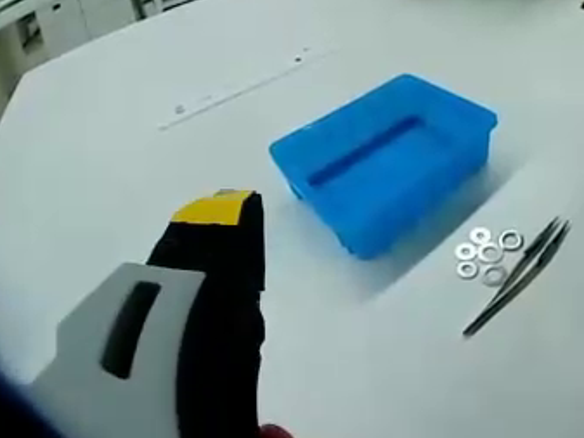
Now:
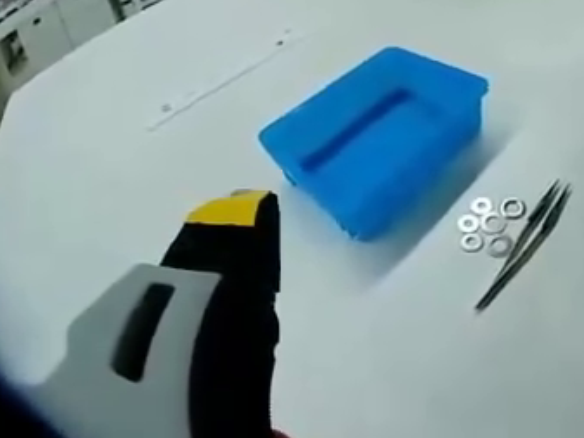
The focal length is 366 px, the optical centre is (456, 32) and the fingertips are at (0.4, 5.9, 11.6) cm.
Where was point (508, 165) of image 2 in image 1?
[510, 198]
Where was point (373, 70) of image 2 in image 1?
[387, 95]
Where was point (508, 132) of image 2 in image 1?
[513, 166]
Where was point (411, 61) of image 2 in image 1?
[425, 90]
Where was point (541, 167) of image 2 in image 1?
[543, 202]
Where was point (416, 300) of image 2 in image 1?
[409, 319]
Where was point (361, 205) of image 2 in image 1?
[364, 224]
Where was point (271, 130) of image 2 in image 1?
[282, 144]
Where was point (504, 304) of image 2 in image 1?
[493, 330]
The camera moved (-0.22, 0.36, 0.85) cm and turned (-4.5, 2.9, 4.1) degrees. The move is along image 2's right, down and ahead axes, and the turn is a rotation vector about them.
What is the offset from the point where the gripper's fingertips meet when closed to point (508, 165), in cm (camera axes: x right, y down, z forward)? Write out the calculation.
Match in image 1: (510, 198)
Lens distortion: too large to triangulate
Depth by eye ≈ 29.0 cm
Right of the camera ≈ 4.4 cm
Down from the camera ≈ 11.2 cm
From the fingertips = (right, down, depth) − fingertips = (4.4, 11.2, 29.0) − (0.4, 5.9, 11.6) = (4.0, 5.3, 17.4) cm
Between the fingers? no
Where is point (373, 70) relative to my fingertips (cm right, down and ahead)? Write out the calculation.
Match in image 1: (387, 95)
Lens distortion: small
Corrected for the turn = (387, 95) rotated by (4.5, -2.9, -4.1) degrees = (372, 72)
Disparity in y = 72 − 70 = 2 px, too small to triangulate
Depth by eye ≈ 35.5 cm
Right of the camera ≈ -8.2 cm
Down from the camera ≈ 3.8 cm
From the fingertips = (right, down, depth) − fingertips = (-8.2, 3.8, 35.5) − (0.4, 5.9, 11.6) = (-8.6, -2.1, 23.9) cm
Between the fingers? no
